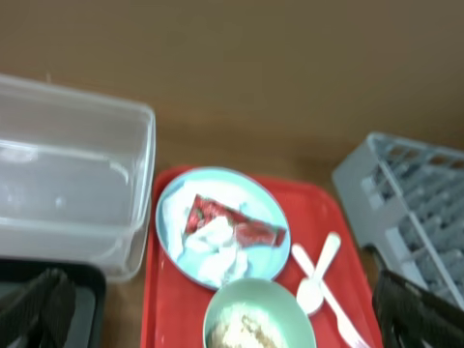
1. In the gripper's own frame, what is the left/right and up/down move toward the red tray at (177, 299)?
2.0 in to the left, 8.1 in down.
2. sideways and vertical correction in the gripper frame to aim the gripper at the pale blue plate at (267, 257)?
2.3 in to the right, 8.3 in down.
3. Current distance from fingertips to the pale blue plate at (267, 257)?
Around 13.2 in.
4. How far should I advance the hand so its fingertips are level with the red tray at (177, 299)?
Around 7.2 in.
